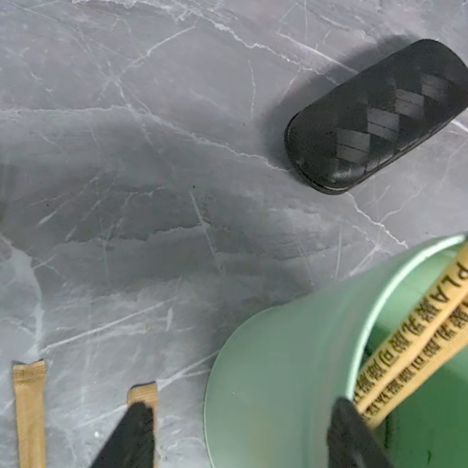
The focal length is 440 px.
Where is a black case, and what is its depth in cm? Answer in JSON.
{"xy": [385, 111], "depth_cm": 28.7}
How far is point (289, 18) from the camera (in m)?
0.344
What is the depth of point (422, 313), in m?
0.127
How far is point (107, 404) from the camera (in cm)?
22.1
